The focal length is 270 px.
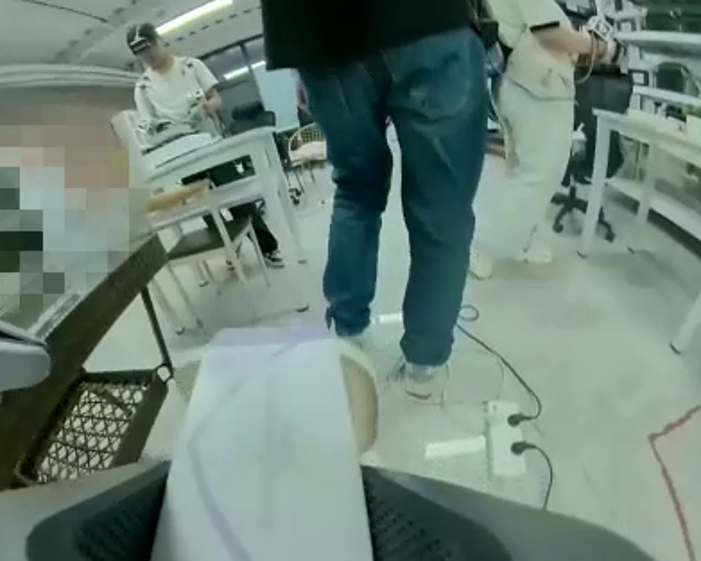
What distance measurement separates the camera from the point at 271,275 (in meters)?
1.66

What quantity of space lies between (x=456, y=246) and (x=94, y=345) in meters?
0.74

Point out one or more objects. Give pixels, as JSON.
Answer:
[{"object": "bin", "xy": [361, 397]}, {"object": "box", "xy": [264, 472]}]

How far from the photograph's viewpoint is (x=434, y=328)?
2.439 ft

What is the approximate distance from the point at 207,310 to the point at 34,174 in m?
2.00

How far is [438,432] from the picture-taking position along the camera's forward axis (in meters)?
0.73

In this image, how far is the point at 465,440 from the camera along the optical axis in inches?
27.77

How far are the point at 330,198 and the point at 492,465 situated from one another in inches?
107.70

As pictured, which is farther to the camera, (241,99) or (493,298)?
(241,99)

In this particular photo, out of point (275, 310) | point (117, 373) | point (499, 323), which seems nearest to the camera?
point (117, 373)

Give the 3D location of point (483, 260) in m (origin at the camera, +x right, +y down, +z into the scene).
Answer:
(0.733, -0.123, 1.544)

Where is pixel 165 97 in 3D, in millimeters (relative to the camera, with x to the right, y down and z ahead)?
(-927, -1094, 1197)

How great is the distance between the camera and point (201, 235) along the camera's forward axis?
1235 millimetres

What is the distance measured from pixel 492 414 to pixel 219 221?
1160 millimetres

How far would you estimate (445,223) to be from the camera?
2.113 ft

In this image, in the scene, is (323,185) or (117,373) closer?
(117,373)

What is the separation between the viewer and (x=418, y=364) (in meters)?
0.81

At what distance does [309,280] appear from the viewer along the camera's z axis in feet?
5.07
